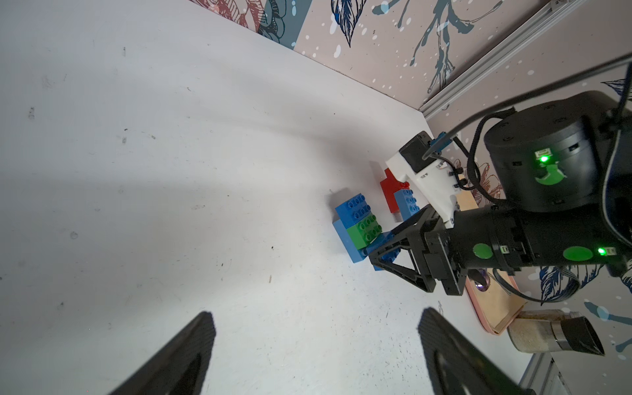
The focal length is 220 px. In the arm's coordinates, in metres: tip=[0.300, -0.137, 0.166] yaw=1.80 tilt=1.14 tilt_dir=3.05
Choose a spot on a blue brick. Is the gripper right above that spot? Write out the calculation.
Blue brick: pixel (354, 209)
Going straight down, the gripper lands at: (220, 333)
Gap right in the picture ≈ 0.145 m
Gap up in the picture ≈ 0.147 m
Picture right, in the arm's axes = (cos(yaw), sin(yaw)) = (cos(1.80), sin(1.80)) = (-0.227, 0.974)
Picture up, in the arm's axes = (-sin(yaw), cos(yaw)) = (-0.974, -0.227)
Move = gap right · picture right + gap up · picture up = 0.145 · (-0.227, 0.974) + 0.147 · (-0.974, -0.227) = (-0.176, 0.108) m
Goal = tip + move = (0.300, -0.137) + (-0.176, 0.108) = (0.124, -0.029) m
Distance to move = √((-0.176)² + 0.108²) = 0.206 m
Lined up (within 0.02 m)? 0.206 ≥ 0.02, so no
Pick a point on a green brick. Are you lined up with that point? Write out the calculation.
Green brick: pixel (365, 231)
Going straight down, the gripper lands at: (220, 333)
Gap right in the picture ≈ 0.162 m
Gap up in the picture ≈ 0.118 m
Picture right, in the arm's axes = (cos(yaw), sin(yaw)) = (cos(1.80), sin(1.80)) = (-0.227, 0.974)
Picture up, in the arm's axes = (-sin(yaw), cos(yaw)) = (-0.974, -0.227)
Move = gap right · picture right + gap up · picture up = 0.162 · (-0.227, 0.974) + 0.118 · (-0.974, -0.227) = (-0.152, 0.131) m
Goal = tip + move = (0.300, -0.137) + (-0.152, 0.131) = (0.148, -0.006) m
Distance to move = √((-0.152)² + 0.131²) = 0.201 m
Lined up (within 0.02 m)? 0.201 ≥ 0.02, so no
